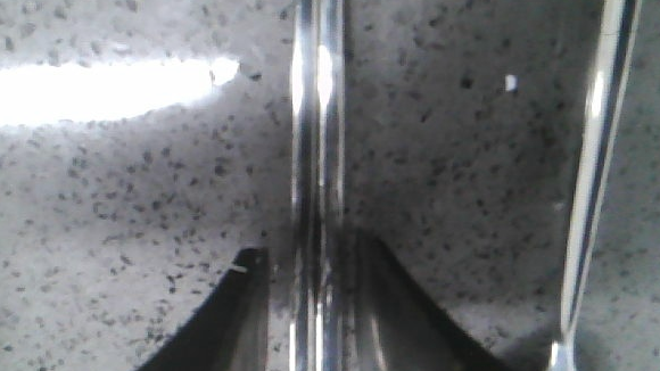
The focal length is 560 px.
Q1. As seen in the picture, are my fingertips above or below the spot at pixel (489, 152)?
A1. below

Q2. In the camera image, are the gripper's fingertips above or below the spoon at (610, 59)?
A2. below

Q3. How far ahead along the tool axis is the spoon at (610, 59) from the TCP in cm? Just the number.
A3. 1.6

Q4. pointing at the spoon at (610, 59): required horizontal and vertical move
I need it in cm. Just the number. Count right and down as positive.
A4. [5.9, -4.5]

